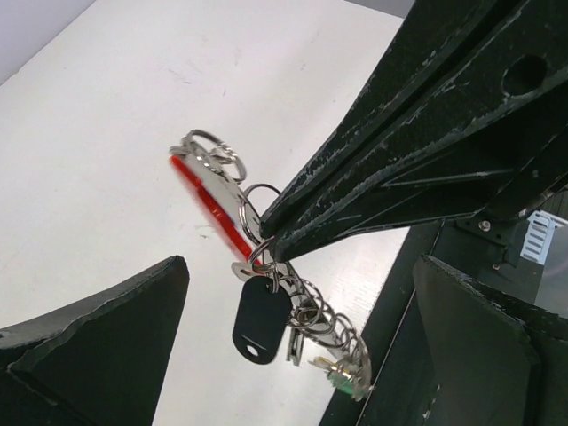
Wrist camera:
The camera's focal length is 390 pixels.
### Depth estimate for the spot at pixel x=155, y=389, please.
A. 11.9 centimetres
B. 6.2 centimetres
A.

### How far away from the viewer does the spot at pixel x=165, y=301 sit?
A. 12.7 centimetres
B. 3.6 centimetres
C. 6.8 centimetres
A.

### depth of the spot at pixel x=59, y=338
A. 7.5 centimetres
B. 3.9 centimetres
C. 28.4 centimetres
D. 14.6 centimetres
A.

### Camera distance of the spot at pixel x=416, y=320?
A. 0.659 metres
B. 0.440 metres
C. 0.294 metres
B.

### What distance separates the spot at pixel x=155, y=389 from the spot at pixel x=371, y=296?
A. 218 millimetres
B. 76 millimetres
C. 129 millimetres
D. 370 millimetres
D.

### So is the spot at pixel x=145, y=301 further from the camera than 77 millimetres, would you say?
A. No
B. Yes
B.

